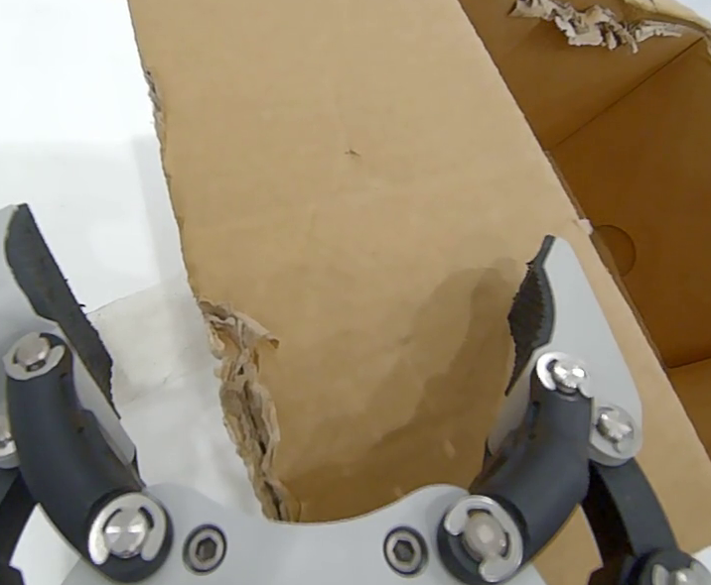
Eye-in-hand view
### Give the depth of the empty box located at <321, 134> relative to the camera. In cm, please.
12.8 cm

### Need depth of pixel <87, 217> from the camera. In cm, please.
23.0 cm

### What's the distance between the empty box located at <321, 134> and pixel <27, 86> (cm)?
21.8 cm

